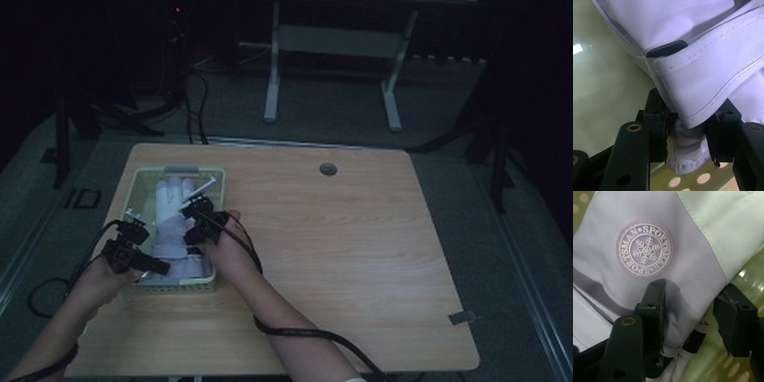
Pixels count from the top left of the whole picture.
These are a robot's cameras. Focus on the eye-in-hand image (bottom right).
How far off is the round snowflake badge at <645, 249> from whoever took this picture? ~88 mm
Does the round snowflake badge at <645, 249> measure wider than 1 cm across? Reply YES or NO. YES
